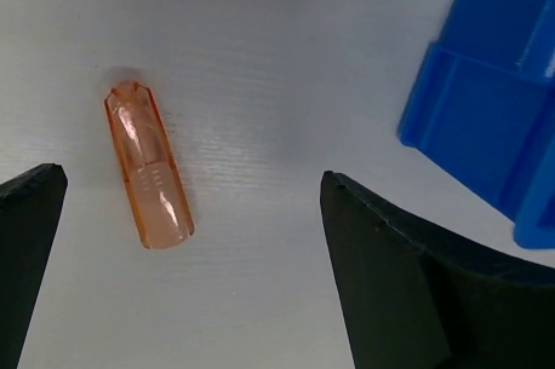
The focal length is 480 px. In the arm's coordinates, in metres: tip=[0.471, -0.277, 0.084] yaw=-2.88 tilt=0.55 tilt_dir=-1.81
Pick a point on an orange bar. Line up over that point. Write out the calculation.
Orange bar: pixel (149, 166)
Where the gripper would land: (155, 109)
Offset right in the picture ≈ -0.005 m
Offset up in the picture ≈ -0.025 m
Picture right, in the arm's axes = (cos(yaw), sin(yaw)) = (cos(-2.88), sin(-2.88)) = (-0.966, -0.259)
Picture up, in the arm's axes = (-sin(yaw), cos(yaw)) = (0.259, -0.966)
Move = offset right · picture right + offset up · picture up = -0.005 · (-0.966, -0.259) + (-0.025) · (0.259, -0.966) = (-0.002, 0.025) m
Target = tip + move = (0.471, -0.277) + (-0.002, 0.025) = (0.469, -0.252) m
Distance to move = √((-0.002)² + 0.025²) = 0.025 m
Already lined up (within 0.02 m)? 0.025 ≥ 0.02, so no
